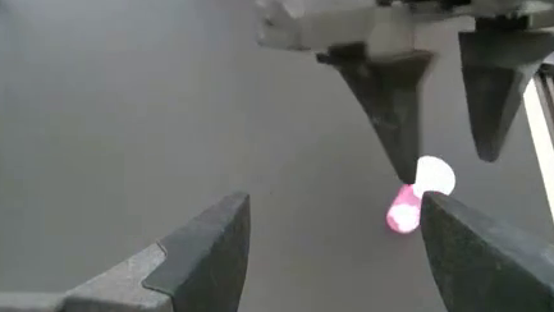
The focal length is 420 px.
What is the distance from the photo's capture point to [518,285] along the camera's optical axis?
0.065 meters

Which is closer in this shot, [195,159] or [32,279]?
[32,279]

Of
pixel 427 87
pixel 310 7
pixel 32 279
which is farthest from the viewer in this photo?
pixel 427 87

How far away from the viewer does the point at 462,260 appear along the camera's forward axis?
82mm

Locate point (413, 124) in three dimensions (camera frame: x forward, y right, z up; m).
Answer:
(0.190, 0.064, 0.015)

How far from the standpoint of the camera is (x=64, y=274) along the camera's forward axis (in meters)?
0.257

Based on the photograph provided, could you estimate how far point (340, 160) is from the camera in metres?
0.315

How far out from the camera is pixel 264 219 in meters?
0.285

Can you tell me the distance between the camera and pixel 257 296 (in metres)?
0.258

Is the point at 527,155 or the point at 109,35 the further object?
the point at 109,35

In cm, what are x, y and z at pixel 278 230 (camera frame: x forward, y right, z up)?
(28.1, 0.1, -5.0)

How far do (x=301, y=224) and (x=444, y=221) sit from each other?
0.652 feet

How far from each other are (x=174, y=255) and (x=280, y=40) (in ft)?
0.335

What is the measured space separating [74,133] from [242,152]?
12.5 cm

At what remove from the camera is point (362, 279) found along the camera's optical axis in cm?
26.7

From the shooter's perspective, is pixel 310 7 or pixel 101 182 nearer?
pixel 310 7

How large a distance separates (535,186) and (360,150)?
0.460 ft

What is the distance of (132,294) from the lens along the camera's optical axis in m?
0.059

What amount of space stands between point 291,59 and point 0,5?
0.269 metres

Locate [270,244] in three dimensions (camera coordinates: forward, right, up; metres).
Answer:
(0.276, -0.004, -0.058)

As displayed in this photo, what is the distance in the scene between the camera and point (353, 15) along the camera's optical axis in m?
0.144

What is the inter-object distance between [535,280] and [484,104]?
0.183 meters

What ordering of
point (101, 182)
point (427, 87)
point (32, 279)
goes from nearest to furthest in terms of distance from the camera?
1. point (32, 279)
2. point (101, 182)
3. point (427, 87)
